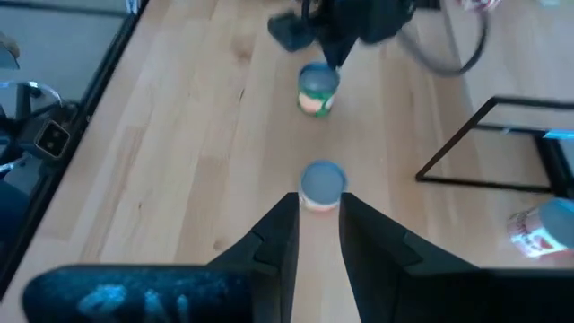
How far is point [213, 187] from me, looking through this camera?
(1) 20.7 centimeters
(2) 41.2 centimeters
2
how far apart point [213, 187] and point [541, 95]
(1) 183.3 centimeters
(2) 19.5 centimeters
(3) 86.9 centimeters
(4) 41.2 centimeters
4
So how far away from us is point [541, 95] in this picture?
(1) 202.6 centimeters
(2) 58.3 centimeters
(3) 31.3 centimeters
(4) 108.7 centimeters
3
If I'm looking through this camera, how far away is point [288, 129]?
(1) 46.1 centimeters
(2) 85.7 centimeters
1
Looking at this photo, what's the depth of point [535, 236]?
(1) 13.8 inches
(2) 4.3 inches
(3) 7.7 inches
1
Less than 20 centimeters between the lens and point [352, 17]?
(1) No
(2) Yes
1
